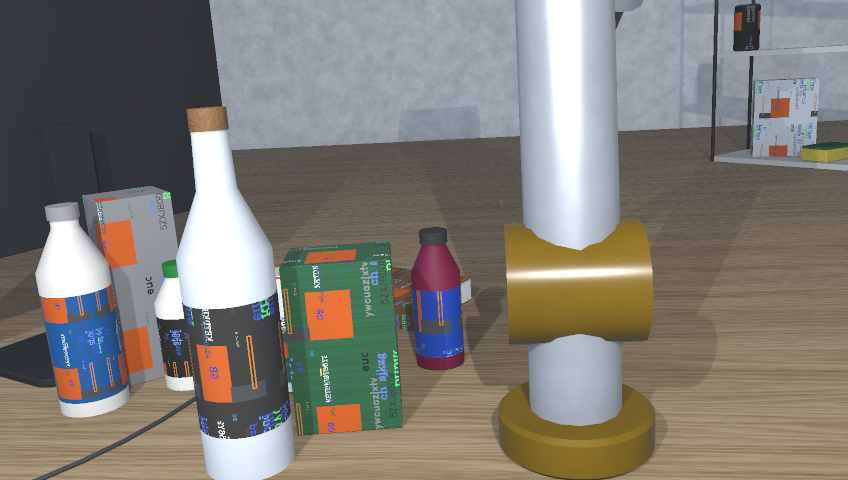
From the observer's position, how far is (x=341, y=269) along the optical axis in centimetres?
65.0

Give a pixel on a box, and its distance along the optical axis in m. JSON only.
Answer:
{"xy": [135, 267], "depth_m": 0.803}

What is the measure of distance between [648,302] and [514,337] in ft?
0.34

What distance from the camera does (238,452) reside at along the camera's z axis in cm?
60.4

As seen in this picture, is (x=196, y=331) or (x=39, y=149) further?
(x=39, y=149)

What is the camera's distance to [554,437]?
58.1cm

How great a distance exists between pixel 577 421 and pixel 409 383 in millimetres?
231

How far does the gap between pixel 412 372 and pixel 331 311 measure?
0.605 ft

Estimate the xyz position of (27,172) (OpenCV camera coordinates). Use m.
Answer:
(-0.459, -0.078, 0.866)

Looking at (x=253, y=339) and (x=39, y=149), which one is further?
(x=39, y=149)

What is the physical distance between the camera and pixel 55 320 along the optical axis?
72.9 cm

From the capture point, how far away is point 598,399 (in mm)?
594

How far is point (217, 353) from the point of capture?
58.5cm

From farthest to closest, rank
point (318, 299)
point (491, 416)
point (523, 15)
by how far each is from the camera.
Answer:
point (491, 416)
point (318, 299)
point (523, 15)

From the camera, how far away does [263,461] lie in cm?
61.2

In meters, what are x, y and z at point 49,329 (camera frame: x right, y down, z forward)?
(-0.369, 0.088, 0.736)

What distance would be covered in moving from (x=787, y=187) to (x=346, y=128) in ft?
6.57

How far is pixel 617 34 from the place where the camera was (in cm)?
303.4
